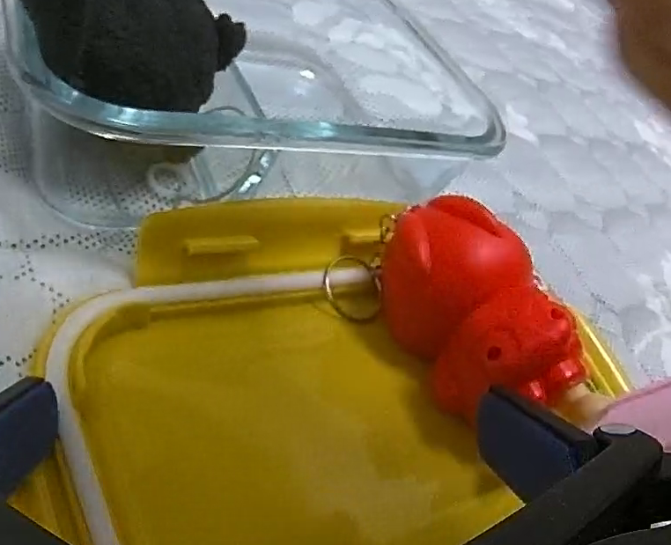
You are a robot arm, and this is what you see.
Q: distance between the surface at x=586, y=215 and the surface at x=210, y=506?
approx. 0.307 meters
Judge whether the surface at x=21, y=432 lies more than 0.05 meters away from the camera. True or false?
true
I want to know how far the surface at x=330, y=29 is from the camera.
approx. 0.382 meters
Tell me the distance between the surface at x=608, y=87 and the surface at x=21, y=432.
approx. 0.639 meters
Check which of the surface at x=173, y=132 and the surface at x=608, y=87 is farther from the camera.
the surface at x=608, y=87
